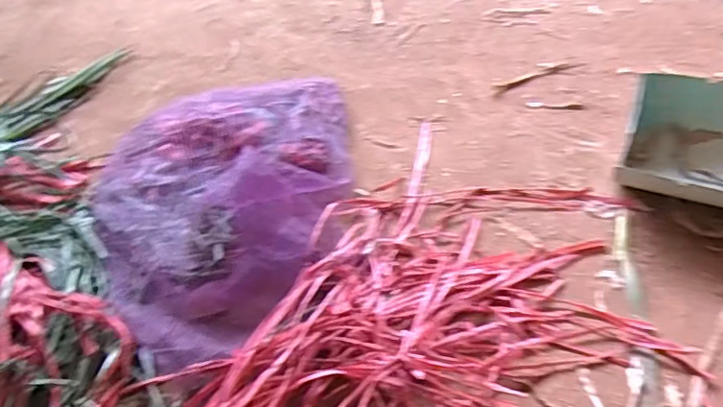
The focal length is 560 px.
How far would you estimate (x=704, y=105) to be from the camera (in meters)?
1.117

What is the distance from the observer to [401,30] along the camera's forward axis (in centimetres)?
157.2

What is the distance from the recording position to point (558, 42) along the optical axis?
1.500 m

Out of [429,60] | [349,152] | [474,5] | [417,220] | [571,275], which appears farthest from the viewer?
[474,5]

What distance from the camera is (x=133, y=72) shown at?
149.8 cm

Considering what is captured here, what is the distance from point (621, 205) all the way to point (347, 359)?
618mm

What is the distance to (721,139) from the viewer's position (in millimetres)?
1120

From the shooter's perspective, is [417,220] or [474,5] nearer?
[417,220]

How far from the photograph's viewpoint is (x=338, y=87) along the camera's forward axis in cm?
134.2

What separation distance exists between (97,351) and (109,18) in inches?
48.15

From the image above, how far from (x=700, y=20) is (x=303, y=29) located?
42.40 inches

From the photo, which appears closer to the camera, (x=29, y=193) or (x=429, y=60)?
(x=29, y=193)

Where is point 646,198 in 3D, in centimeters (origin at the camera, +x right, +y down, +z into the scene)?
(55.6, -1.0, 110.1)

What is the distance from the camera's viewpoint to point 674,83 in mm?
1125

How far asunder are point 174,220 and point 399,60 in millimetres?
727

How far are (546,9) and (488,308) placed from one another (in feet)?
3.472

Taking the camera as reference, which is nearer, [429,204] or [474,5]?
[429,204]

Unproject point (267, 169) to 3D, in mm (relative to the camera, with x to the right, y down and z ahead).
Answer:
(-174, -63, 1038)

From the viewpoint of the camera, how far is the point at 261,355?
0.847 m

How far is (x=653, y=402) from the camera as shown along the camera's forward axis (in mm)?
826

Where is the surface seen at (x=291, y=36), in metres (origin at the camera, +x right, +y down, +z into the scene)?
(-0.195, -0.460, 1.562)

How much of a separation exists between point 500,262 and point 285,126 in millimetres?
523

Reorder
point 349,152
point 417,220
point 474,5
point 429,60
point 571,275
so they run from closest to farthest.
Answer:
1. point 571,275
2. point 417,220
3. point 349,152
4. point 429,60
5. point 474,5
